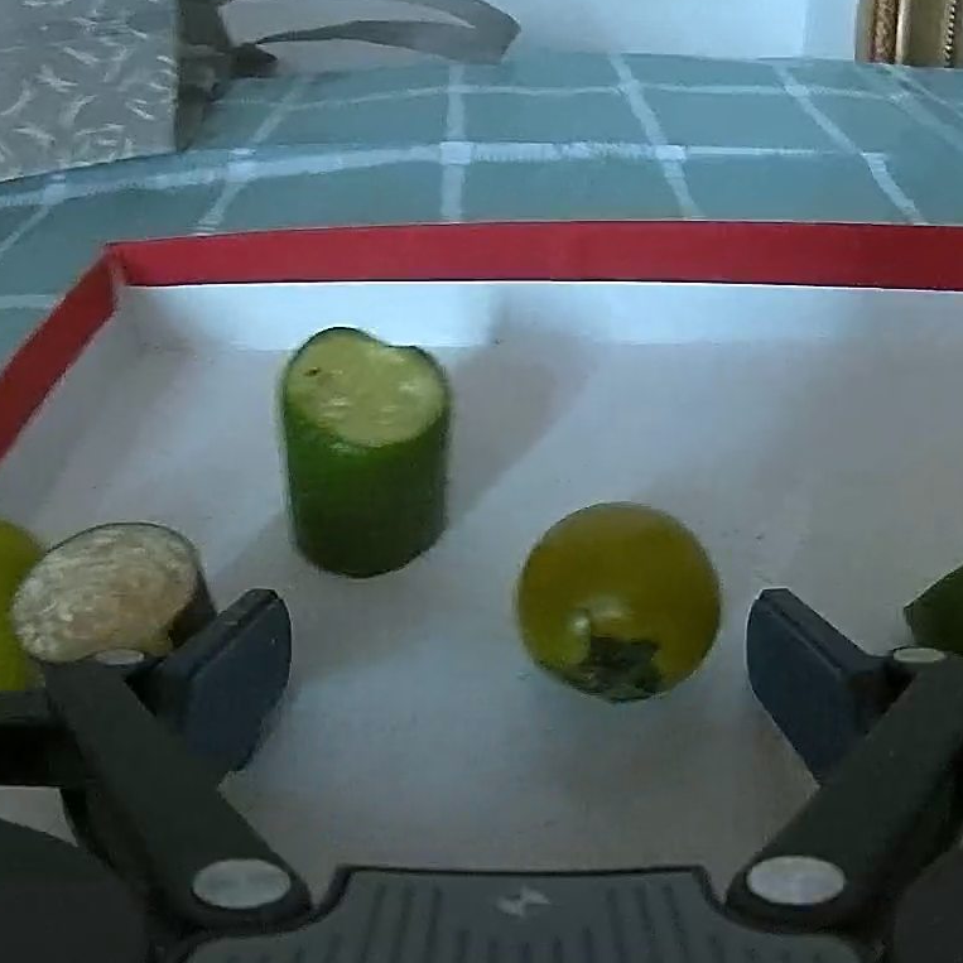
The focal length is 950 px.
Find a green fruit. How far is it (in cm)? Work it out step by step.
Location: (617, 596)
Edge pixels: (529, 555), (711, 646)
Size in pixels = √((711 − 529)² + (646 − 555)²) = 203 px
Physical size ≈ 3.4 cm
Depth = focal length × physical size / size in pixels = 950 × 3.4 / 203 = 15.9 cm
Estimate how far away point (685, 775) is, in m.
0.148
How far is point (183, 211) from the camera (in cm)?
35.3
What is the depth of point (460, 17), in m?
0.501
